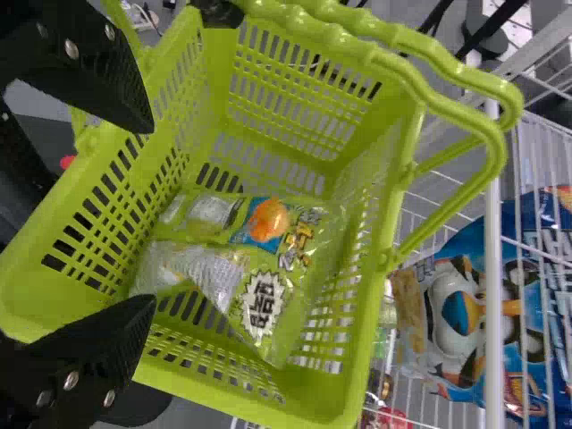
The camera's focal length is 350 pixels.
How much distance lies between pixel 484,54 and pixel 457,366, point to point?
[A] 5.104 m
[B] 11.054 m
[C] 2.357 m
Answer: C
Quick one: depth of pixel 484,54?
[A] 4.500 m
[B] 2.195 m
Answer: B
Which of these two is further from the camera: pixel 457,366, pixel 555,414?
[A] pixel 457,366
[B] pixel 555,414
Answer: A
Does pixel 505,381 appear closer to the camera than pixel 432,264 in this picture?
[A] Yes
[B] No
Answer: A
